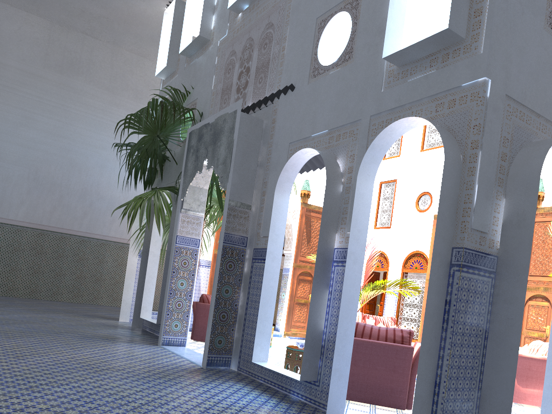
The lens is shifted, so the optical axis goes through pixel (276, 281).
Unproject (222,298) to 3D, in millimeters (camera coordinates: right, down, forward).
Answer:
(-477, 151, 4244)

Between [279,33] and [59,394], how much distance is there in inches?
141

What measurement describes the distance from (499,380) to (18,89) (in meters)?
9.37

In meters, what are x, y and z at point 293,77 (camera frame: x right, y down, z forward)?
(0.15, -1.74, 4.01)

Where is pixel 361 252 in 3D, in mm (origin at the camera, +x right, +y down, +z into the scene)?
(545, -189, 3013)

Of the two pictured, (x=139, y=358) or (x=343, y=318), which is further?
(x=139, y=358)

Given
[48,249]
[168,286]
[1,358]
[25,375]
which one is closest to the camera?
[25,375]

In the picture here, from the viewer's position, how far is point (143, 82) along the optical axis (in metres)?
9.81

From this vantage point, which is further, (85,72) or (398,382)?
(85,72)

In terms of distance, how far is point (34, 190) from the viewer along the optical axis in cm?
883

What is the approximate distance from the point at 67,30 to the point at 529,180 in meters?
9.38

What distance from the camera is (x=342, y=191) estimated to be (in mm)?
3296

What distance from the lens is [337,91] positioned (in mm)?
3472

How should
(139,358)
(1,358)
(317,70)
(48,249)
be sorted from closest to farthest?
1. (1,358)
2. (317,70)
3. (139,358)
4. (48,249)

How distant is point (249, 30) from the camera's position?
4.85 metres

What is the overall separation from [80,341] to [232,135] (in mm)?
2501

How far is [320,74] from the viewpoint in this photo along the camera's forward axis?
12.1 feet

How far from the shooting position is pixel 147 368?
380cm

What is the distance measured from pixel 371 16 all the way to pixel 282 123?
112 cm

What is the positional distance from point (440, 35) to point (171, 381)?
9.14 feet

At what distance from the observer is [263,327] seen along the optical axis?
3780mm

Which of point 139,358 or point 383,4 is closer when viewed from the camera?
point 383,4

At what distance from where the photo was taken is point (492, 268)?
2576mm
